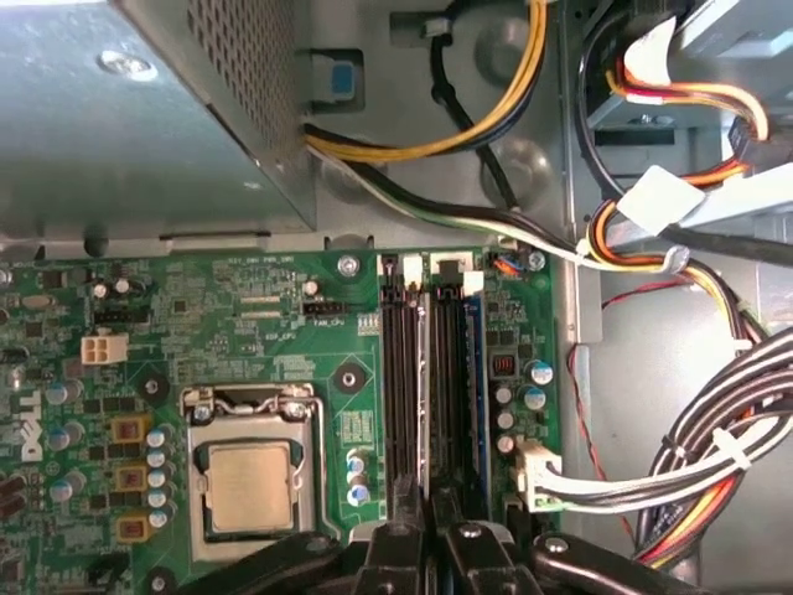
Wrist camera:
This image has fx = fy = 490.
The processor is how far from the camera? Answer in a sentence. -> Measured from the camera, the processor is 18.2 cm away.
Tell me the width of the processor in the real world. Answer in a sentence. -> Width-wise, the processor comes in at 3.2 cm.
